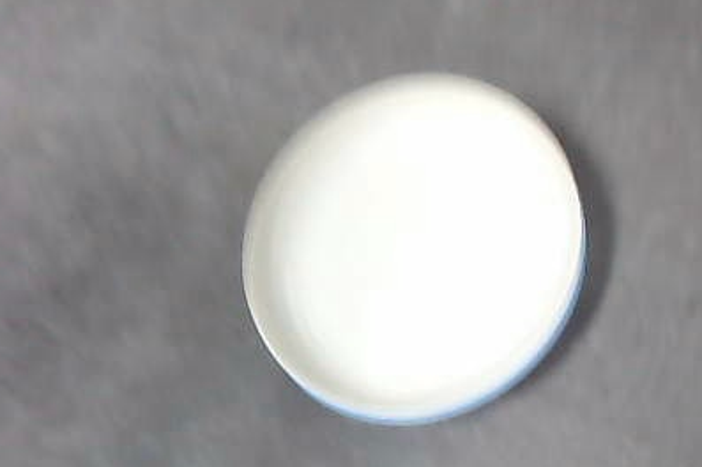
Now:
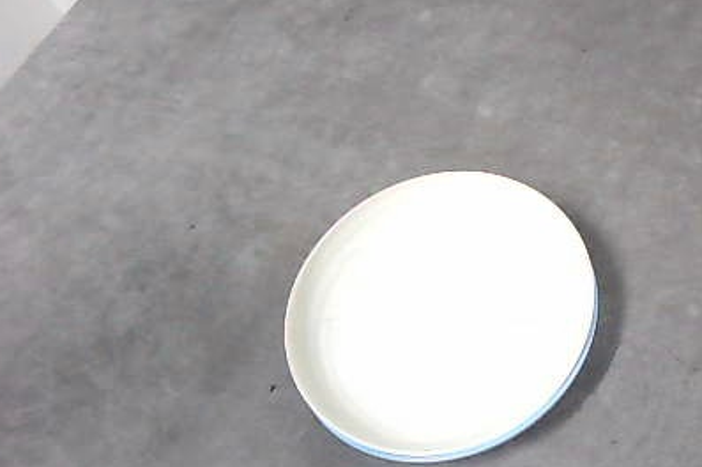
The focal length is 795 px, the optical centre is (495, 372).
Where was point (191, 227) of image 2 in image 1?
[134, 149]
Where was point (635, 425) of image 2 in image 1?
[628, 373]
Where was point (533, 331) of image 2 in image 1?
[515, 270]
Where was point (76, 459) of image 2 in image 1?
[37, 416]
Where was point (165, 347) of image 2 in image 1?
[118, 290]
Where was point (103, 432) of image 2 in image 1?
[62, 387]
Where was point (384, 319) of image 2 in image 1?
[352, 257]
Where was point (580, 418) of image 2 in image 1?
[569, 366]
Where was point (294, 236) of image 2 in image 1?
[248, 158]
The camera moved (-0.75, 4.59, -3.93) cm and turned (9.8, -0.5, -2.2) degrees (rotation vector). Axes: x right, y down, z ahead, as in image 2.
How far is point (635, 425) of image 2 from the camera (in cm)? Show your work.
Same point in image 1: (628, 373)
Lens distortion: small
Without the rotation = (628, 373) rotated by (-9.8, 0.5, 2.2) degrees = (635, 516)
Shift in y = 516 - 425 = 91 px
Pixels from centre = 516 - 372 = 144 px
Depth = (focal length * move down - pixels from centre * move ahead) / shift = (795 * 4.59 - 144 * (-3.93)) / 91 = (3649.05 - (-565.92)) / 91 = 4214.97 / 91 = 46.3 cm
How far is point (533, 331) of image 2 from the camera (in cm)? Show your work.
Same point in image 1: (515, 270)
Lens distortion: small
Without the rotation = (515, 270) rotated by (-9.8, 0.5, 2.2) degrees = (523, 407)
Shift in y = 407 - 331 = 76 px
Pixels from centre = 407 - 372 = 35 px
Depth = (focal length * move down - pixels from centre * move ahead) / shift = (795 * 4.59 - 35 * (-3.93)) / 76 = (3649.05 - (-137.55)) / 76 = 3786.6 / 76 = 49.8 cm
